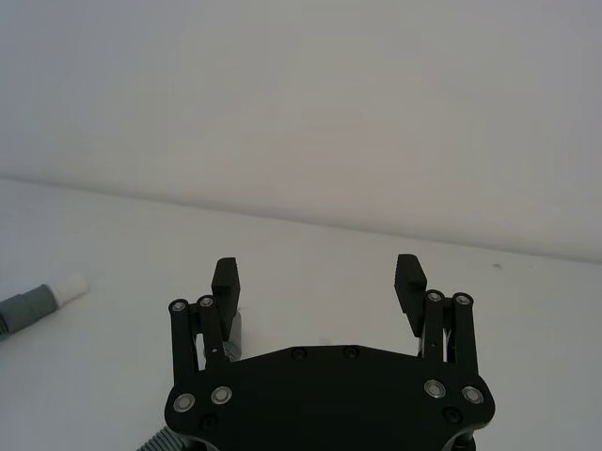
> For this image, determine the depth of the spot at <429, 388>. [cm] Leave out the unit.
10.7
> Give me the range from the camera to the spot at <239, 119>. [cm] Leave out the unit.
47.0
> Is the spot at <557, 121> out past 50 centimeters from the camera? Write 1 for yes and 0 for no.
0
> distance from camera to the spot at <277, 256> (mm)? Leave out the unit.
447
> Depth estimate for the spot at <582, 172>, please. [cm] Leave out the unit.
38.0
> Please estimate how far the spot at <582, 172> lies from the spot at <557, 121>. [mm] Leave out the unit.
65
